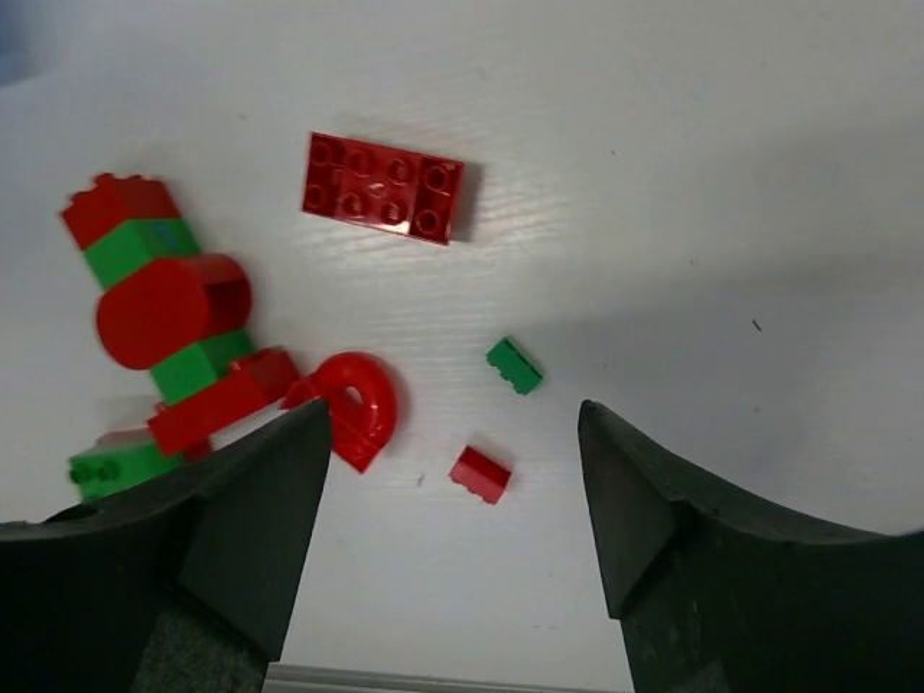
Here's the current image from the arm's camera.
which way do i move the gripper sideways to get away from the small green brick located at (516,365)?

left

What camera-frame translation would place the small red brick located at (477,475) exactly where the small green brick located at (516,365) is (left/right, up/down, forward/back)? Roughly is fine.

right by 2 centimeters, up by 5 centimeters, back by 1 centimeter

